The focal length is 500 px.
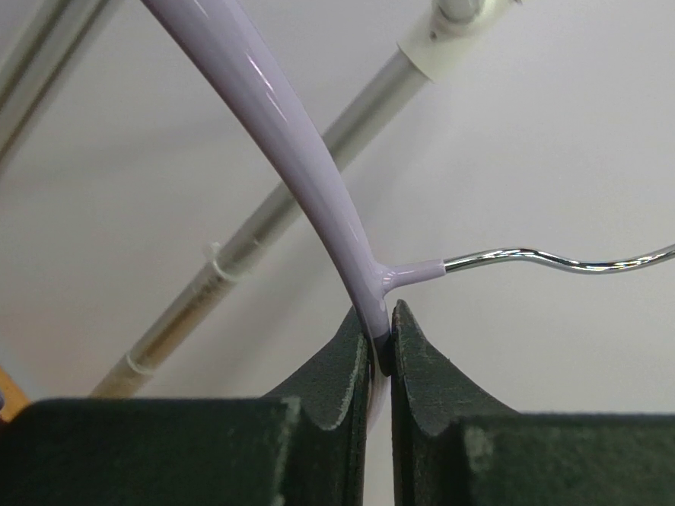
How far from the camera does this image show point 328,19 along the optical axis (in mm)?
377

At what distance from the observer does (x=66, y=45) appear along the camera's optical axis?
42.7 centimetres

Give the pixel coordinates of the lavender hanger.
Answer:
[278,120]

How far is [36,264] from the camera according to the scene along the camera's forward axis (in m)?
0.516

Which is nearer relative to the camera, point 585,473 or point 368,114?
point 585,473

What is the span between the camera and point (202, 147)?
0.432 m

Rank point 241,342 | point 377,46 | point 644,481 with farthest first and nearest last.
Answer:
1. point 241,342
2. point 377,46
3. point 644,481

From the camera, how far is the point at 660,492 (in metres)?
0.029

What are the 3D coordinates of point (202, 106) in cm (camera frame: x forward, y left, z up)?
(42.4, 11.2, 12.2)

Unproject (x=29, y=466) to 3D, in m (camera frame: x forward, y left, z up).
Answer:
(0.033, 0.020, -0.014)

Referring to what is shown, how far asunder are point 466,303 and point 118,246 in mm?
324

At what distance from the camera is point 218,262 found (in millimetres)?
297

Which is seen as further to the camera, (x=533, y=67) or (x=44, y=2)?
(x=44, y=2)

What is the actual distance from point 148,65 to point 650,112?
0.396 meters

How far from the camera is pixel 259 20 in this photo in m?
0.394

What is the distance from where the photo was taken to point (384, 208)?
39.7cm

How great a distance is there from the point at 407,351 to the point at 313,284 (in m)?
0.330

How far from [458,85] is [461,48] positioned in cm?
14.8
